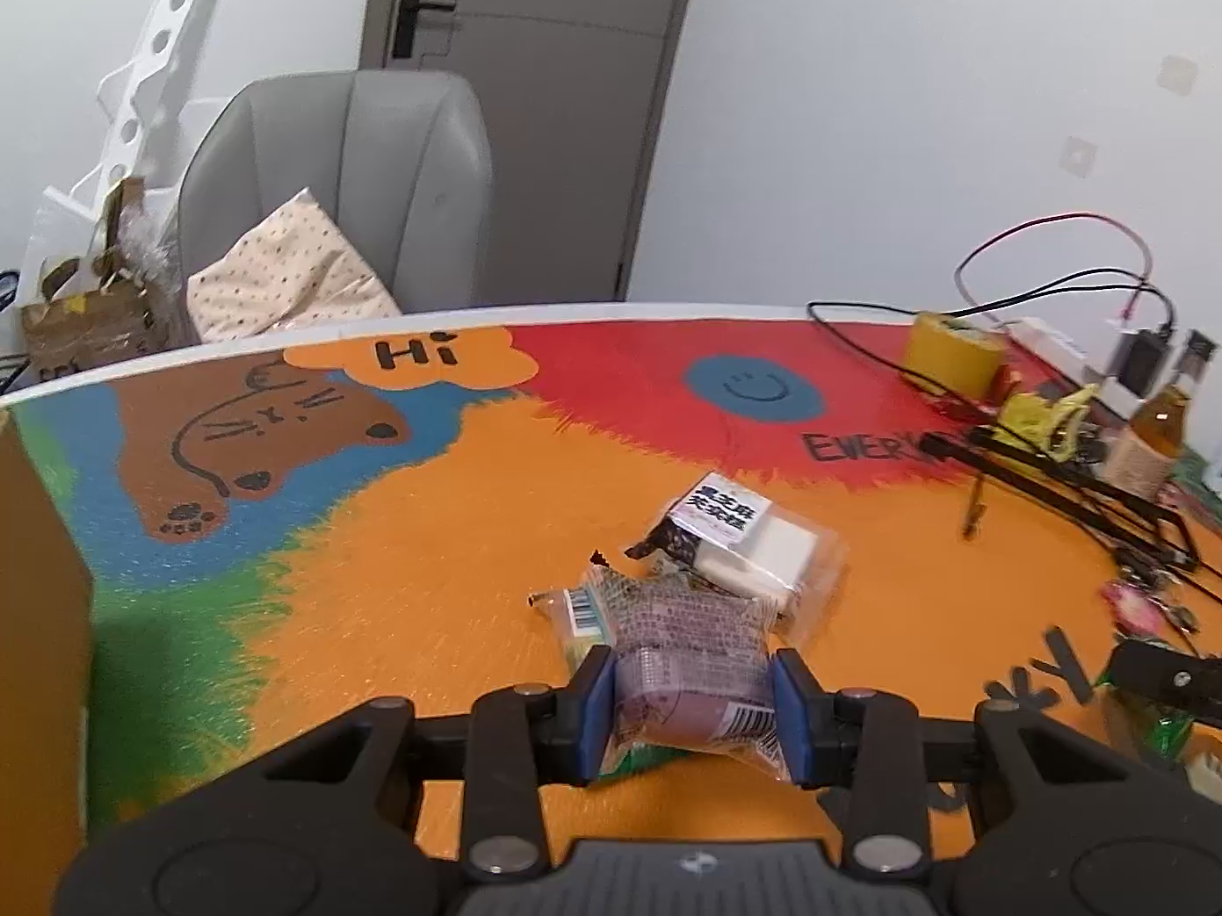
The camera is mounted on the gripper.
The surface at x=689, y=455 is 0.00m above the work surface.
